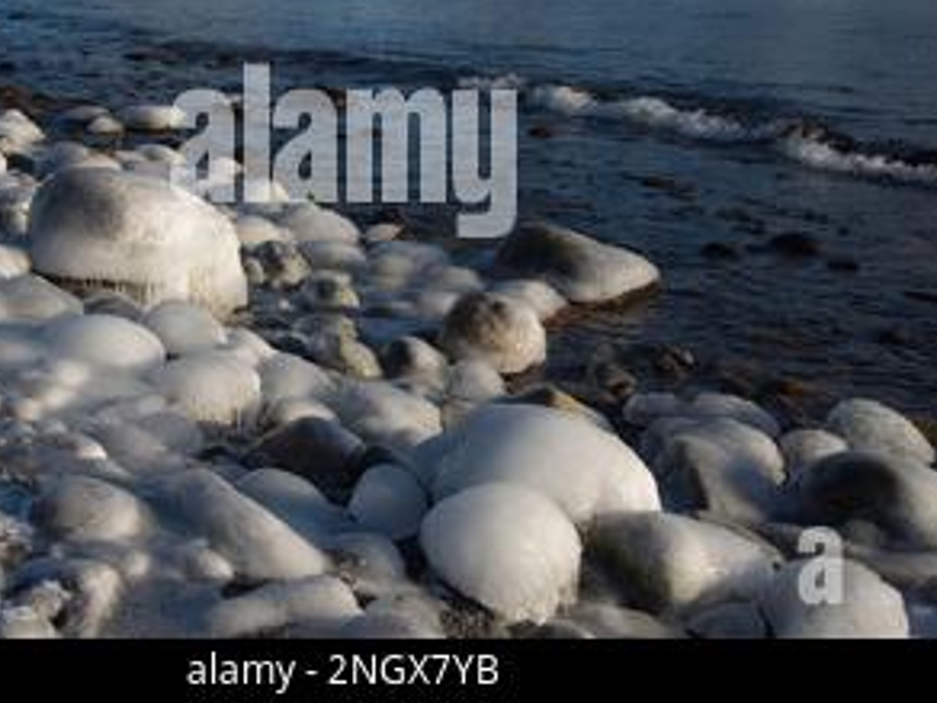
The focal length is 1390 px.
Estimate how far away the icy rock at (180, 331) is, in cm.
691.0
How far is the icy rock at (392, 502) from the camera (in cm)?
502.7
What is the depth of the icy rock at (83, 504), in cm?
475.4
